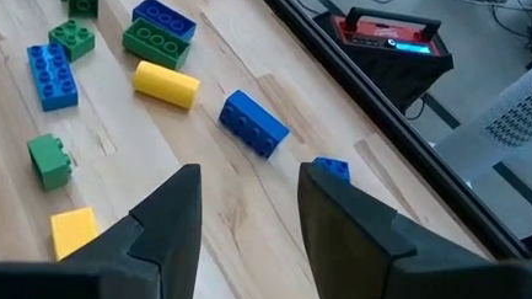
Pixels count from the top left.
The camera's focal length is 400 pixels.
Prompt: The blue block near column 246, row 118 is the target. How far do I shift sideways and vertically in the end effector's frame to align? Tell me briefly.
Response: It's 2.4 cm to the right and 8.0 cm down.

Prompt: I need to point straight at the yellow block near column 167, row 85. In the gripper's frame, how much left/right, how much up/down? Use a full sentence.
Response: It's 5.1 cm to the left and 5.3 cm down in the gripper's frame.

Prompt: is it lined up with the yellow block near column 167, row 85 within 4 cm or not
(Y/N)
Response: N.

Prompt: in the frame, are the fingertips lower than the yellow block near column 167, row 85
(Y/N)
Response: Y.

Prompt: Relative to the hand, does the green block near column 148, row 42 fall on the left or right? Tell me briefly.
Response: Looks like left.

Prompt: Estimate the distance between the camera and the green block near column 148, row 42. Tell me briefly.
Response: Approximately 42.1 cm.

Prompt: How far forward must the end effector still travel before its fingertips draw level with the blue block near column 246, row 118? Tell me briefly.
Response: Still 25.3 cm.

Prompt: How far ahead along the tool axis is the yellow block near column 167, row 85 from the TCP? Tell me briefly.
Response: Looks like 27.1 cm.

